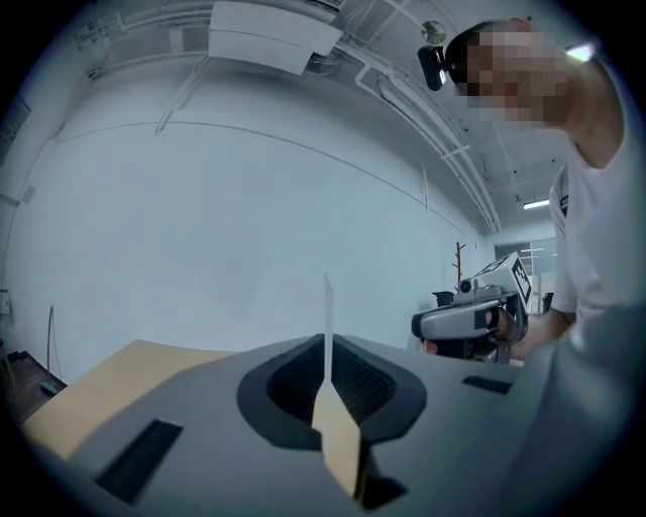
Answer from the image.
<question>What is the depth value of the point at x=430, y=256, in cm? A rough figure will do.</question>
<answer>About 156 cm.</answer>
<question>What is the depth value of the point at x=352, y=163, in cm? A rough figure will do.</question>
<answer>About 112 cm.</answer>
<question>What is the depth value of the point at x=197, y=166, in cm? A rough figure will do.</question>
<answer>About 64 cm.</answer>
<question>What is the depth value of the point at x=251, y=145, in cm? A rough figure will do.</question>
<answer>About 78 cm.</answer>
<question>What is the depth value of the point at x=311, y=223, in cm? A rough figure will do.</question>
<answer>About 93 cm.</answer>
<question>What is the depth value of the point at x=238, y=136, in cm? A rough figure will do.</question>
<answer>About 74 cm.</answer>
